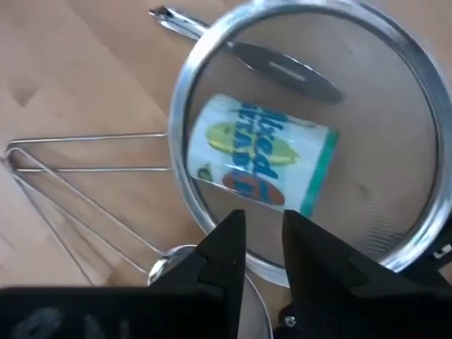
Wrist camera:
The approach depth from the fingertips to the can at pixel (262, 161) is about 2.5 in.
